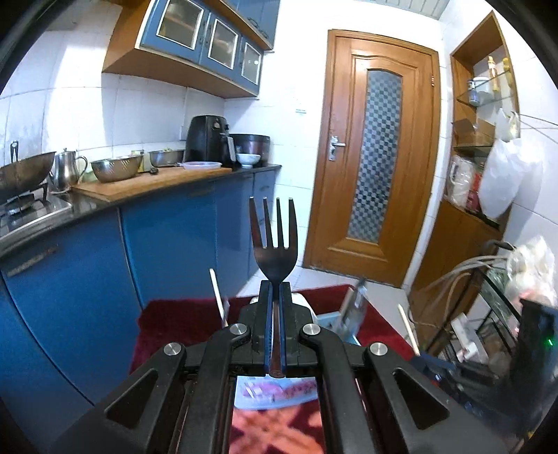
Question: Who's closer to the camera, the pale blue utensil box seen at 279,393 or the dark metal fork seen at 276,261?
Answer: The dark metal fork.

Question: Who's closer to the camera, the wooden door seen at 373,157 or pixel 343,277?
Answer: The wooden door seen at 373,157.

Question: Who's closer to the camera, pixel 217,155 or pixel 120,182?
Answer: Pixel 120,182.

Question: Who's closer to the camera, pixel 423,196 or pixel 127,328?
Answer: Pixel 127,328.

Question: Kindly provide the distance between the wooden door seen at 373,157 and the dark metal fork seen at 276,261. A rough figure will do.
Answer: 58 inches.

Question: Report the point-to-point distance between pixel 120,182 and the pale blue utensil box seen at 279,393. A rough figure will do.
Answer: 28 inches.

